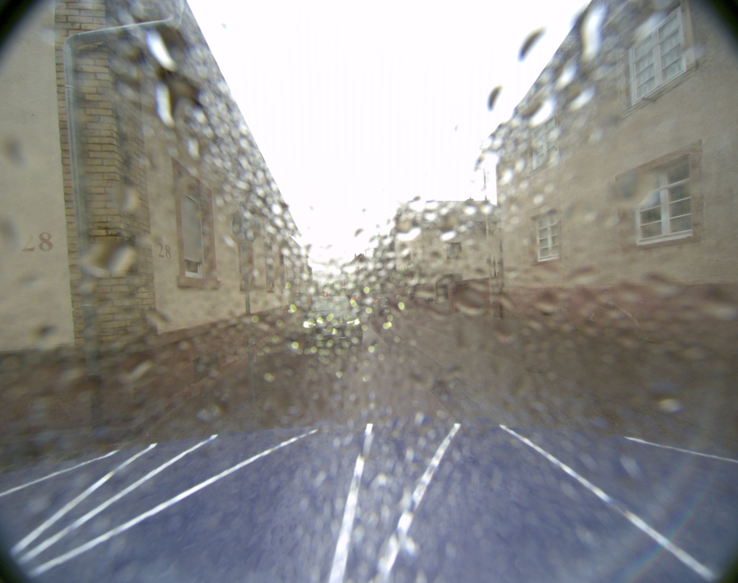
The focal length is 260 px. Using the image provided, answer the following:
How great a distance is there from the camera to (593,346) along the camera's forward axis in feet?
19.9

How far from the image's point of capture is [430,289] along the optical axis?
20689 millimetres

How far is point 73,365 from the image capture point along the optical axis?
2.78m

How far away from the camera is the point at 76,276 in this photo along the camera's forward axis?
9.04 feet

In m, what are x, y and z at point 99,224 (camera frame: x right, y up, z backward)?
(-2.96, 0.76, -2.84)

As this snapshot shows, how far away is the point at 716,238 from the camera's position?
4335 millimetres

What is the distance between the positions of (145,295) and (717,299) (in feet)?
28.7

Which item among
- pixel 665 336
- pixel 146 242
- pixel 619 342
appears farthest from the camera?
pixel 619 342

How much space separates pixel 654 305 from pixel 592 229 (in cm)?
222

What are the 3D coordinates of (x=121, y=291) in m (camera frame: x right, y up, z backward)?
(-2.88, 0.03, -2.99)

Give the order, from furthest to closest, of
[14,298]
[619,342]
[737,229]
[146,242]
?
[619,342] > [737,229] > [146,242] > [14,298]

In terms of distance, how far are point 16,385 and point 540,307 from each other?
421 inches

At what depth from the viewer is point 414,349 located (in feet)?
23.8

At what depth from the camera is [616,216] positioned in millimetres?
5860

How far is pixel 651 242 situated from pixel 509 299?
435 cm

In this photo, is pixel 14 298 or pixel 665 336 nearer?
pixel 14 298

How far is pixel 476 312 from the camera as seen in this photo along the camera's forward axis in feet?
39.7

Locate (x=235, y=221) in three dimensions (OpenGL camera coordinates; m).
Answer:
(-1.89, 1.02, -3.63)

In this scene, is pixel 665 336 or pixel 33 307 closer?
pixel 33 307

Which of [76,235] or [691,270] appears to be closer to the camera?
[76,235]

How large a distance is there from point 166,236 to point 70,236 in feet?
4.11

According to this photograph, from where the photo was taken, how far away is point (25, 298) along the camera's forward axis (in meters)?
2.77

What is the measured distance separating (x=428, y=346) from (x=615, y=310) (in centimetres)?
437
